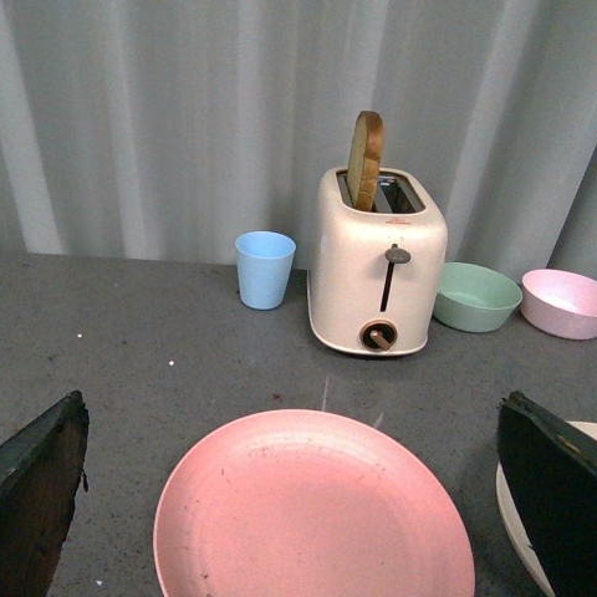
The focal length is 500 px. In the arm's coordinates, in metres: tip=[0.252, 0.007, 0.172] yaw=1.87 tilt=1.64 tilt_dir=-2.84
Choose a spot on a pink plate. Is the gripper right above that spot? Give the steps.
Pink plate: pixel (315, 510)
Where the gripper would land: below the image
Offset right in the image ≈ 0.054 m
Offset up in the image ≈ 0.204 m
Image right, in the arm's axes = (cos(yaw), sin(yaw)) = (cos(1.87), sin(1.87)) = (-0.295, 0.956)
Image up, in the arm's axes = (-sin(yaw), cos(yaw)) = (-0.956, -0.295)
Move = offset right · image right + offset up · image up = 0.054 · (-0.295, 0.956) + 0.204 · (-0.956, -0.295) = (-0.211, -0.009) m
Target = tip + move = (0.252, 0.007) + (-0.211, -0.009) = (0.041, -0.002) m
Length of the move = √((-0.211)² + (-0.009)²) = 0.211 m
Lined up (within 0.02 m)? 0.211 ≥ 0.02, so no
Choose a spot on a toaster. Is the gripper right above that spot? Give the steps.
Toaster: pixel (376, 281)
Where the gripper would land: below the image
Offset right in the image ≈ 0.129 m
Offset up in the image ≈ 0.388 m
Image right, in the arm's axes = (cos(yaw), sin(yaw)) = (cos(1.87), sin(1.87)) = (-0.295, 0.956)
Image up, in the arm's axes = (-sin(yaw), cos(yaw)) = (-0.956, -0.295)
Move = offset right · image right + offset up · image up = 0.129 · (-0.295, 0.956) + 0.388 · (-0.956, -0.295) = (-0.409, 0.009) m
Target = tip + move = (0.252, 0.007) + (-0.409, 0.009) = (-0.157, 0.016) m
Length of the move = √((-0.409)² + 0.009²) = 0.409 m
Lined up (within 0.02 m)? 0.409 ≥ 0.02, so no
